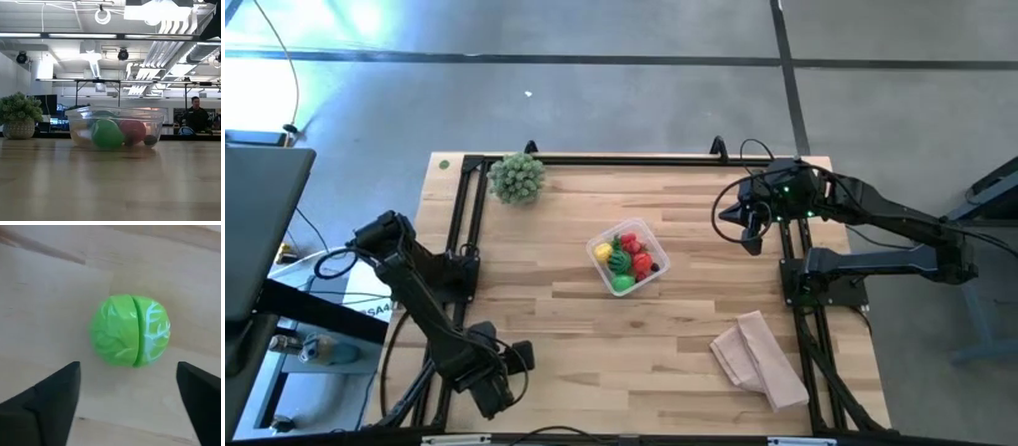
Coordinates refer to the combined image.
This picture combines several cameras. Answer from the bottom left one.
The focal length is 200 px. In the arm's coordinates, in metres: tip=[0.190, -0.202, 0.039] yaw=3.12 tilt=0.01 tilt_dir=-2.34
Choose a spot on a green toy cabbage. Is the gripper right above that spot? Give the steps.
Green toy cabbage: at (131, 330)
Where the gripper would land: (131, 358)
Offset right in the picture ≈ 0.000 m
Offset up in the picture ≈ 0.018 m
Picture right, in the arm's axes = (cos(yaw), sin(yaw)) = (cos(3.12), sin(3.12)) = (-1.000, 0.022)
Picture up, in the arm's axes = (-sin(yaw), cos(yaw)) = (-0.022, -1.000)
Move = offset right · picture right + offset up · picture up = 0.000 · (-1.000, 0.022) + 0.018 · (-0.022, -1.000) = (0.000, -0.018) m
Target = tip + move = (0.190, -0.202) + (0.000, -0.018) = (0.190, -0.220) m
Length of the move = √(0.000² + (-0.018)²) = 0.018 m
Lined up (within 0.02 m)? 0.018 < 0.02, so yes
